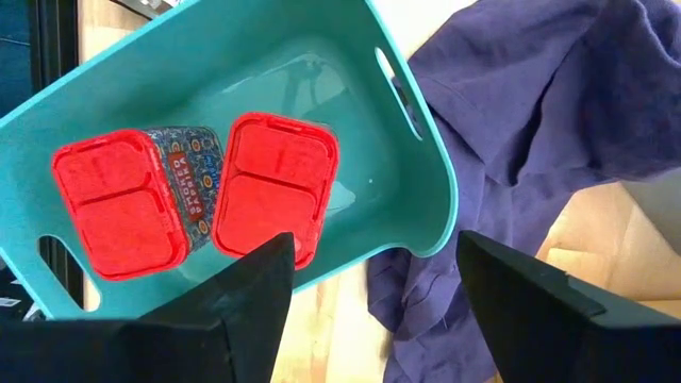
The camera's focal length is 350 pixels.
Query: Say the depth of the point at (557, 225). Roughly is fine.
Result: 23 centimeters
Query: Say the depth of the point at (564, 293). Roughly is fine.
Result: 7 centimeters
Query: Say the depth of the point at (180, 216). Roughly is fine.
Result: 16 centimeters
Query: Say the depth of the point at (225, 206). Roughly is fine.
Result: 15 centimeters
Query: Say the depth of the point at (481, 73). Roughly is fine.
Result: 17 centimeters
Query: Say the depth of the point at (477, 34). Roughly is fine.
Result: 18 centimeters
